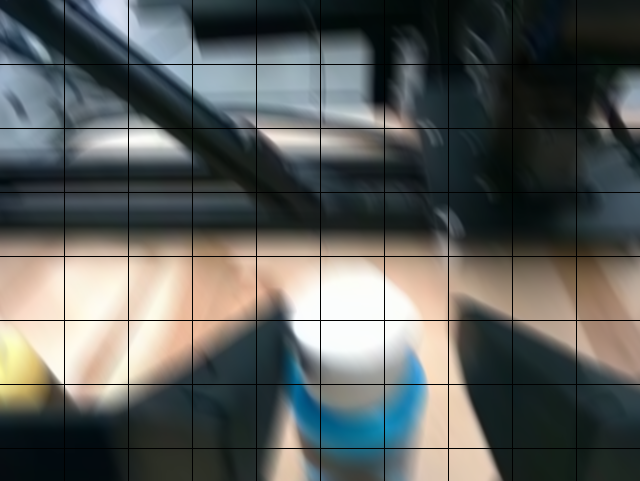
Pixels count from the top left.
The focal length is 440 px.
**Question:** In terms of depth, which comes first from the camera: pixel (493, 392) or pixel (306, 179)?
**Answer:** pixel (493, 392)

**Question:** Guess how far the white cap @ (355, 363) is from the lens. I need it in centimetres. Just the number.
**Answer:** 8.3

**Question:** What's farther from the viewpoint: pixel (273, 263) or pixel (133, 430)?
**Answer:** pixel (273, 263)

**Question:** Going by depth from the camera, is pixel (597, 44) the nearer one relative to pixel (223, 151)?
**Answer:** yes

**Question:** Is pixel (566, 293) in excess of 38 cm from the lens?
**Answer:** no

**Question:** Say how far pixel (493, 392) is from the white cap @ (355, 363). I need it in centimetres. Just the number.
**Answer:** 2.8

